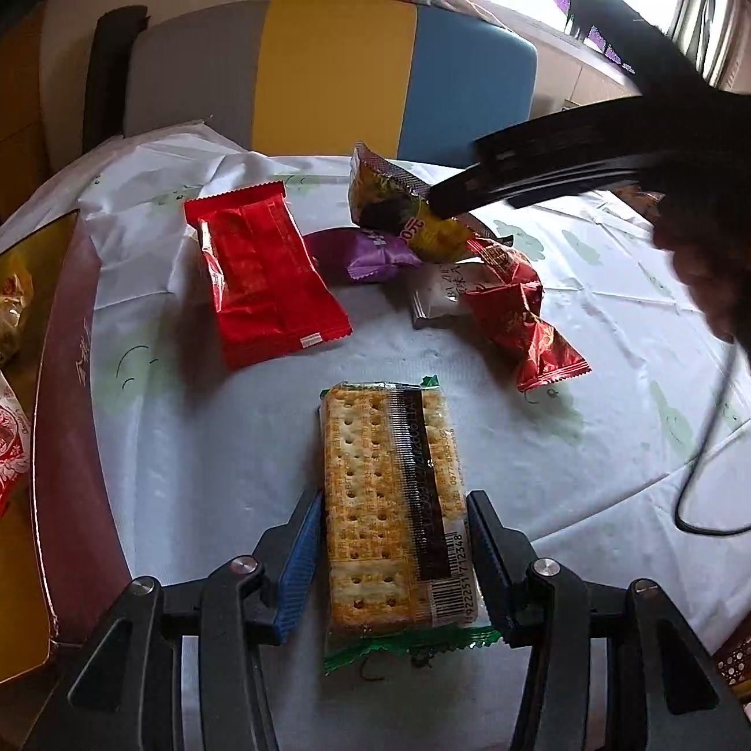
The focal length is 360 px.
- To bring the camera into contact with one of the cracker pack at [396, 520] or the flat red pack at [263, 277], which needs less travel?
- the cracker pack
- Project the centers of the flat red pack at [263, 277] and the cracker pack at [396, 520] onto the image's horizontal axis. Which end of the resulting interval, left or right, comes from the flat red pack at [263, 277]?
- left
- If the flat red pack at [263, 277] were shoved sideways into the cracker pack at [396, 520], which side of the flat red pack at [263, 277] would take the hit, left or right, as the camera sees it?
- right
- Reading the photo as a north-up map, which of the cracker pack at [396, 520] or the flat red pack at [263, 277] would you reach first when walking in from its southern edge?
- the cracker pack
- Pulled directly away from the camera, would the flat red pack at [263, 277] lead the way ahead of the cracker pack at [396, 520]?
- yes
